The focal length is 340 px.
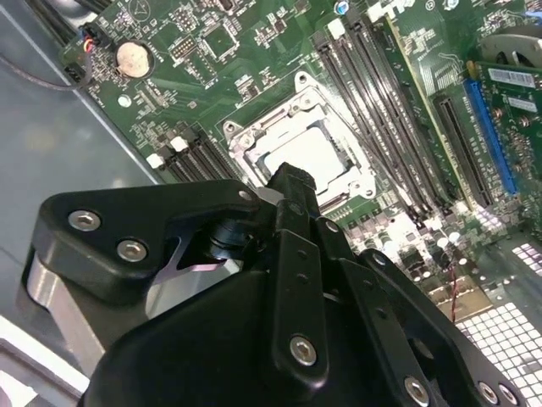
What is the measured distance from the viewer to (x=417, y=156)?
0.232 m

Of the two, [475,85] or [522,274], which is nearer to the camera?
[475,85]

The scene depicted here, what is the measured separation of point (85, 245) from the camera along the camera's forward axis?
6.7cm

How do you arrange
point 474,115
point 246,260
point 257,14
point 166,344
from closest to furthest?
point 166,344 < point 246,260 < point 257,14 < point 474,115

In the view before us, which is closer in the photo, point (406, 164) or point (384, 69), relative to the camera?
point (384, 69)

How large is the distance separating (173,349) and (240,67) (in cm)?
18.6

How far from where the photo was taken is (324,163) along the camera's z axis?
0.229 meters

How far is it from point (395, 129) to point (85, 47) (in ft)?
0.642

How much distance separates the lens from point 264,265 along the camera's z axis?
0.098 meters

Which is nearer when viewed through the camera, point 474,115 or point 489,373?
point 489,373

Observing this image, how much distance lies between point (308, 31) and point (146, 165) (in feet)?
0.456

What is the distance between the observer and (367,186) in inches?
9.60

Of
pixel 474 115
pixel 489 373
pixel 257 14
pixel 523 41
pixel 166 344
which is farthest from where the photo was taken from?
pixel 474 115

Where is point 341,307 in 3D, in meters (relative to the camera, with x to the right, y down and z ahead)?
(0.020, 0.029, 0.092)

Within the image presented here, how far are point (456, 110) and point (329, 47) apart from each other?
0.310 ft

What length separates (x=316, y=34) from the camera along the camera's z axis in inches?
7.28

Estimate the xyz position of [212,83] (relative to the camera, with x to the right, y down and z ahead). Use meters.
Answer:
(-0.037, -0.075, 0.214)

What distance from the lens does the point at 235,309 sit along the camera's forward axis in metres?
0.075

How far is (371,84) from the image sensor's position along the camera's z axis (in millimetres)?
211

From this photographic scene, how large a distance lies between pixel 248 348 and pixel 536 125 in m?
0.186

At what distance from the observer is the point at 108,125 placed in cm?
22.2

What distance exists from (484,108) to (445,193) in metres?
0.063

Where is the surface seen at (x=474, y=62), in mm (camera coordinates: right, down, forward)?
(120, -81, 194)
